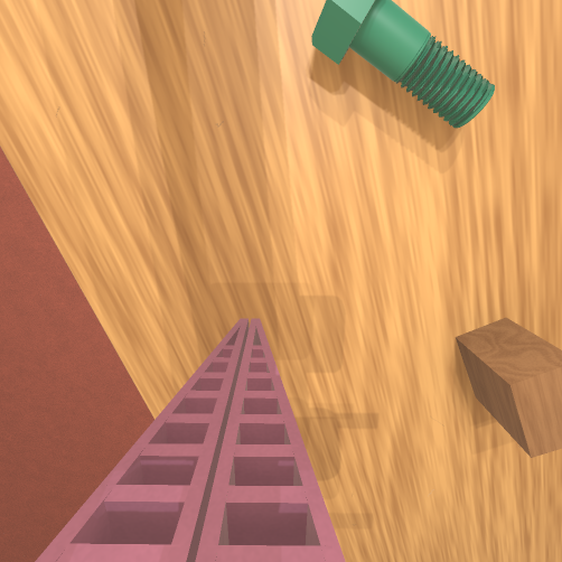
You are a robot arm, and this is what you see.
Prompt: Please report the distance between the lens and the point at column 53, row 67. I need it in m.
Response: 0.133

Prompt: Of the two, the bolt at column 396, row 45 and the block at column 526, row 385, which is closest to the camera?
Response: bolt

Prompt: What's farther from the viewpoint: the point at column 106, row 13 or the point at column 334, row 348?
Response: point at column 334, row 348

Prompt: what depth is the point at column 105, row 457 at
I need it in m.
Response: 1.267

